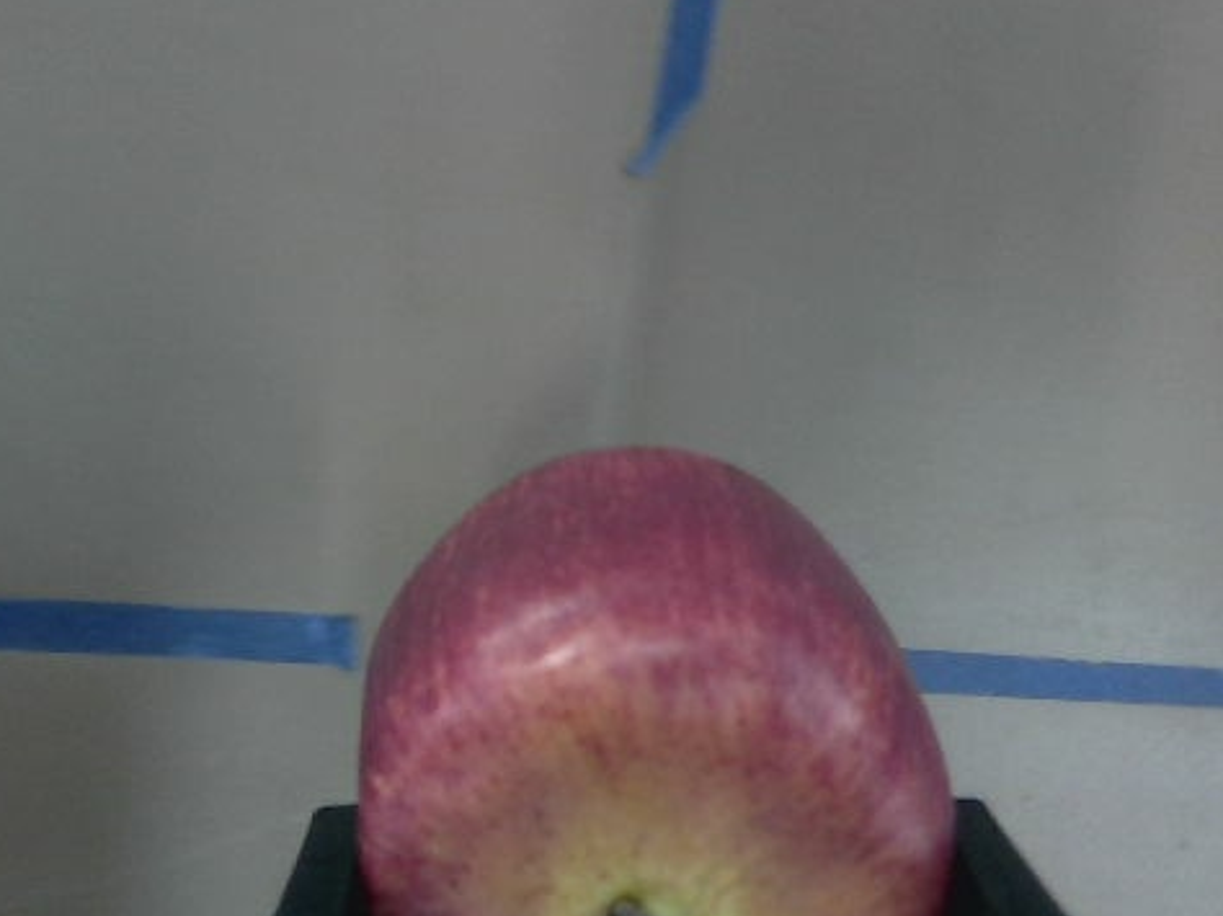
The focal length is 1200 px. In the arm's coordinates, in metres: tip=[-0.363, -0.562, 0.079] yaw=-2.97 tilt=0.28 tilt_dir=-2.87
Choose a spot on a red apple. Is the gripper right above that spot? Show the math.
Red apple: pixel (656, 793)
Going straight down, the gripper lands at: (644, 854)
Offset right in the picture ~ -0.008 m
Offset up in the picture ~ 0.019 m
Picture right, in the arm's axes = (cos(yaw), sin(yaw)) = (cos(-2.97), sin(-2.97)) = (-0.985, -0.171)
Picture up, in the arm's axes = (-sin(yaw), cos(yaw)) = (0.171, -0.985)
Move = offset right * picture right + offset up * picture up = -0.008 * (-0.985, -0.171) + 0.019 * (0.171, -0.985) = (0.011, -0.017) m
New position = tip + move = (-0.363, -0.562) + (0.011, -0.017) = (-0.352, -0.579) m
Distance to move = sqrt(0.011**2 + (-0.017)**2) = 0.02025 m
Lined up (within 0.02 m)? 0.02025 >= 0.02, so no
